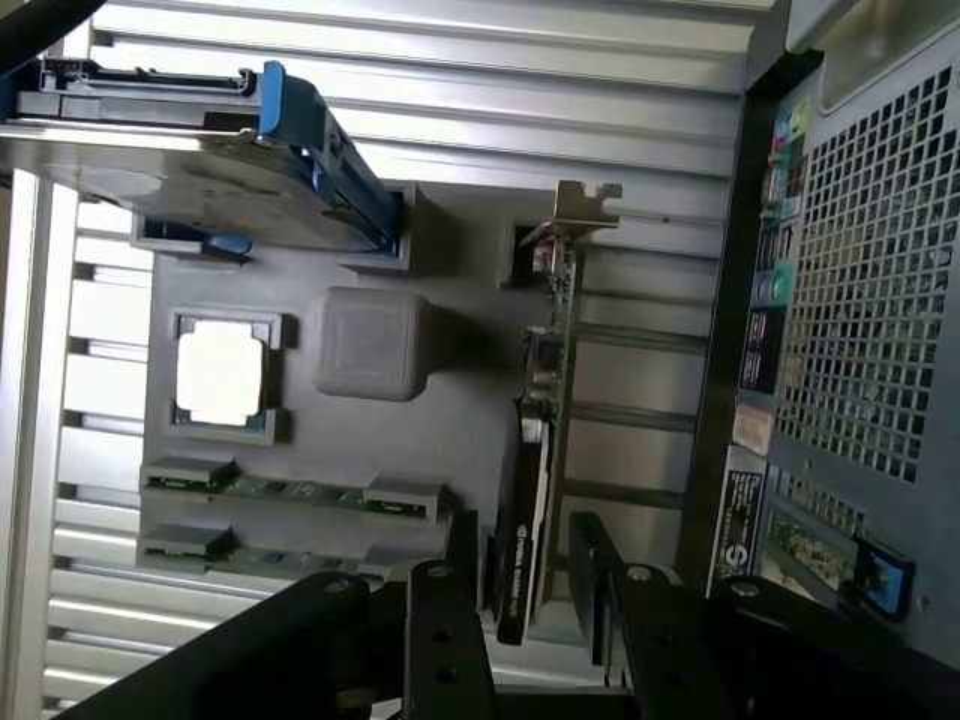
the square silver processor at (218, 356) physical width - 1.7 in
